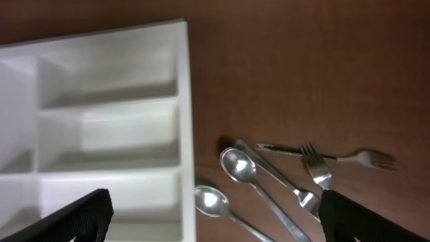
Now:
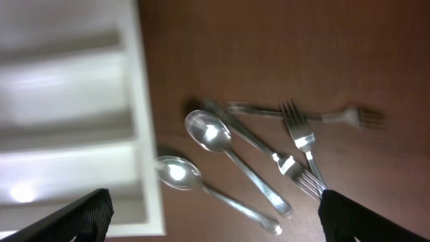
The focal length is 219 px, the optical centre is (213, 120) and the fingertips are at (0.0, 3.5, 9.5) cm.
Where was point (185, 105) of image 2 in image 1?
[220, 143]
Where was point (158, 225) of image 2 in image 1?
out of view
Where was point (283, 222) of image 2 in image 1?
out of view
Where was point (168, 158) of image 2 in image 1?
[203, 187]
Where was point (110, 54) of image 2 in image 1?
[165, 98]
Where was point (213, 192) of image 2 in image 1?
[239, 220]
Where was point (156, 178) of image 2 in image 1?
[193, 202]
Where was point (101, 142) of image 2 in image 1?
[150, 169]
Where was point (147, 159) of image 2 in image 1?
[186, 185]
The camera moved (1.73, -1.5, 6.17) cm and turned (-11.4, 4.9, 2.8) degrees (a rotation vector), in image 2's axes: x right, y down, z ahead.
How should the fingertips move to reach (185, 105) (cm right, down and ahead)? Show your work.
Same point in image 1: (220, 143)
Lens distortion: small
With the camera's turn undone = (220, 143) rotated by (11.4, -4.9, -2.8) degrees = (201, 99)
Disparity in x = 201 − 185 = 16 px
Pixels from centre = 201 − 213 = -12 px
Depth = (focal length × move right − pixels from centre × move ahead) / disparity = (219 × 1.73 − (-12) × 6.17) / 16 = (378.87 − (-74.04)) / 16 = 452.91 / 16 = 28.3 cm
Right of the camera ≈ -3.5 cm
Down from the camera ≈ -1.8 cm
From the fingertips = (right, down, depth) − fingertips = (-3.5, -1.8, 28.3) − (0.0, 3.5, 9.5) = (-3.5, -5.3, 18.8) cm
If I closed now, would that point be between the fingertips? no
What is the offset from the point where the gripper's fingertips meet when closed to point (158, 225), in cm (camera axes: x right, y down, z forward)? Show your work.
Same point in image 1: out of view, so can't triangulate
Depth ≈ 25.6 cm
Right of the camera = (x − centre x) × depth / focal length = (158 − 213) × 25.6 / 219 = -6.4 cm
Down from the camera = (y − centre y) × depth / focal length = (225 − 120) × 25.6 / 219 = 12.3 cm
From the fingertips = (right, down, depth) − fingertips = (-6.4, 12.3, 25.6) − (0.0, 3.5, 9.5) = (-6.4, 8.8, 16.1) cm
If I closed now, would that point be between the fingertips? no
